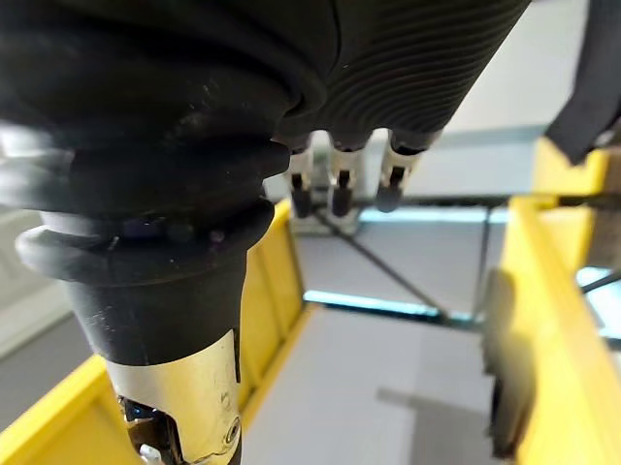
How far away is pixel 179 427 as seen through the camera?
0.262 feet

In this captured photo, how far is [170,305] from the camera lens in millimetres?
64

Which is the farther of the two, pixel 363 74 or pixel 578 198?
pixel 578 198

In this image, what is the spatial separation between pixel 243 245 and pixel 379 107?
0.061 metres

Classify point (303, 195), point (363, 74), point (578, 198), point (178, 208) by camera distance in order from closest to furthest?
1. point (178, 208)
2. point (363, 74)
3. point (303, 195)
4. point (578, 198)

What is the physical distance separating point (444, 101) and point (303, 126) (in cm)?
4.6

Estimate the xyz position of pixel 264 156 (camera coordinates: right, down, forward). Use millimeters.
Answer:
(-8, -19, 63)

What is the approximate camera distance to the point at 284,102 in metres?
0.064

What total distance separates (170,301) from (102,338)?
19 millimetres

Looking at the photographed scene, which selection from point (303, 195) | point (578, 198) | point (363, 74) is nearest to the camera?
point (363, 74)

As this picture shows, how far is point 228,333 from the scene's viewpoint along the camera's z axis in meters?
0.078

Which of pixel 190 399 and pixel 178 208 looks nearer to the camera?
pixel 178 208

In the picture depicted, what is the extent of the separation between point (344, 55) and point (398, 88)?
0.074ft

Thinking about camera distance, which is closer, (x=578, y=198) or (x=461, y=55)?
(x=461, y=55)

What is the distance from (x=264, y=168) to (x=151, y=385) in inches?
2.37

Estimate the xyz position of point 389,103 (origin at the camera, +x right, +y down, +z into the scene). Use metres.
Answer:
(0.026, -0.043, 0.087)

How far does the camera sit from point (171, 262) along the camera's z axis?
0.178 ft

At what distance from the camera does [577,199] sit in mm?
665

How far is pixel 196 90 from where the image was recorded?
0.147 ft

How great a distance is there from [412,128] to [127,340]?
0.343 ft

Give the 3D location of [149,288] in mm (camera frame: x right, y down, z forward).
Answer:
(-31, 9, 60)

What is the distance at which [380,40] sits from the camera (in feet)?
0.205

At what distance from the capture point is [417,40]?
2.48 inches
